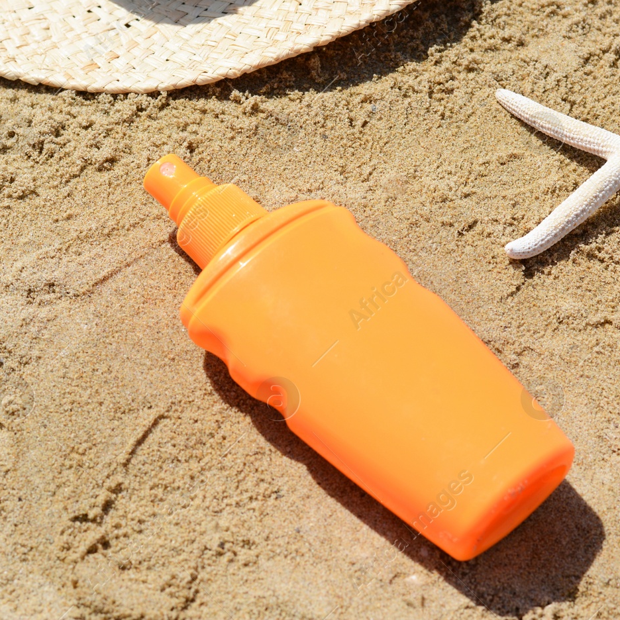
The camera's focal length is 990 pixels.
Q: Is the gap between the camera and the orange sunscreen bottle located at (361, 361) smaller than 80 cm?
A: yes
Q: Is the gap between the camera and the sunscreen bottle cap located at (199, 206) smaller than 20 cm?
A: no
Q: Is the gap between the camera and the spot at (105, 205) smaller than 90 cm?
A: yes
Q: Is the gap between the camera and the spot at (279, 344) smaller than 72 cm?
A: yes
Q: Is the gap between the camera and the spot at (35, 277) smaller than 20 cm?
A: no
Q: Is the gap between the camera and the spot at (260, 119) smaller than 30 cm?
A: no
